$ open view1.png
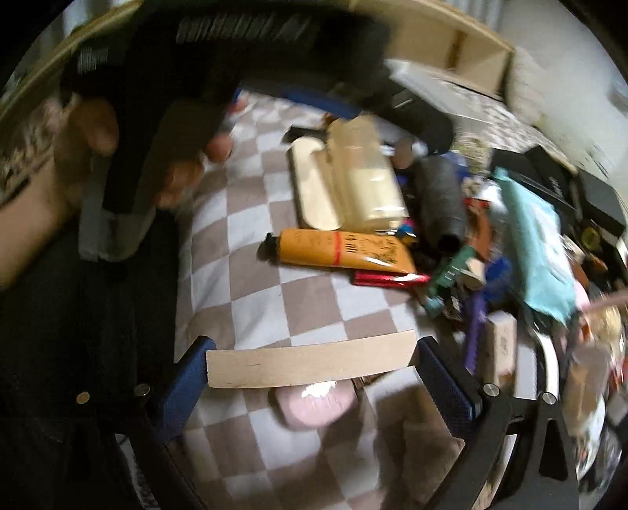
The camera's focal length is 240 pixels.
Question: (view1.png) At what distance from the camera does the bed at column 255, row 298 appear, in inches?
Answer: around 7.8 inches

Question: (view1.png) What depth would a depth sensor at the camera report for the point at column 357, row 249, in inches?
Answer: around 8.1 inches

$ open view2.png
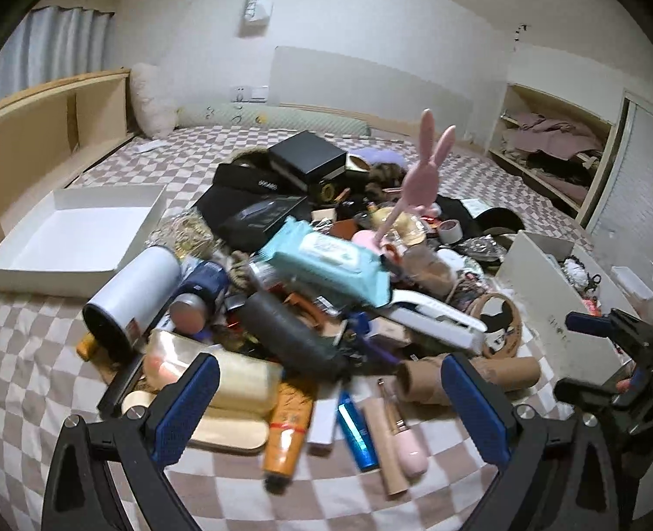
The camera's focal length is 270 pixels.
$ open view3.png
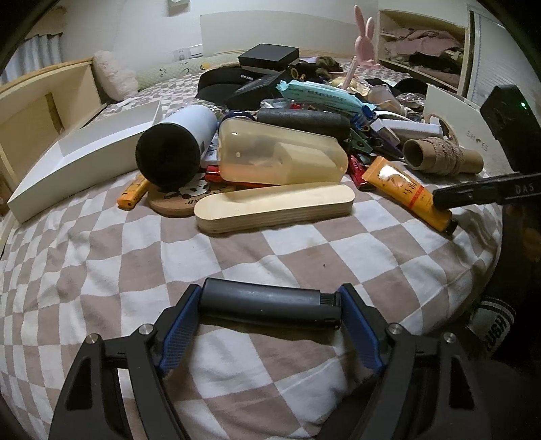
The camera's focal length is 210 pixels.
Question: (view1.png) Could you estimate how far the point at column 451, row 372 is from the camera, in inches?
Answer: around 3.0 inches

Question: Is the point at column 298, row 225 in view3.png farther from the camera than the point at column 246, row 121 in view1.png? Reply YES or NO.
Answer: NO

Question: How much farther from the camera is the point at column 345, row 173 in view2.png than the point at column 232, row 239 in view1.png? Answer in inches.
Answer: 10.0 inches

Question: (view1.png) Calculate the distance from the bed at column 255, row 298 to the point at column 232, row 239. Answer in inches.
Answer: around 2.7 inches

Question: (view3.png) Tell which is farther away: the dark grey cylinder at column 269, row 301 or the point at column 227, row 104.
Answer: the point at column 227, row 104

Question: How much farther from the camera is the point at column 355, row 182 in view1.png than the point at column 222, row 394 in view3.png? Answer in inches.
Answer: 5.8 inches

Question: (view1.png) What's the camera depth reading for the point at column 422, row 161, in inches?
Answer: around 8.7 inches

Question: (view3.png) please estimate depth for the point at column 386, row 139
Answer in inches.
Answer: around 9.0 inches

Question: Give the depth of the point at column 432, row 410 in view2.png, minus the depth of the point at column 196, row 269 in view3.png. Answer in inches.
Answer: 4.0 inches

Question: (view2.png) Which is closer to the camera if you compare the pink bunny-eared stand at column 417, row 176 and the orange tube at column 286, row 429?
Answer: the orange tube

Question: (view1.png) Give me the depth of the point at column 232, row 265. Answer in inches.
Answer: around 8.4 inches

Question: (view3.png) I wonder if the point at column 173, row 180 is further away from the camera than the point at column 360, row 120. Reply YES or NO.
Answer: NO

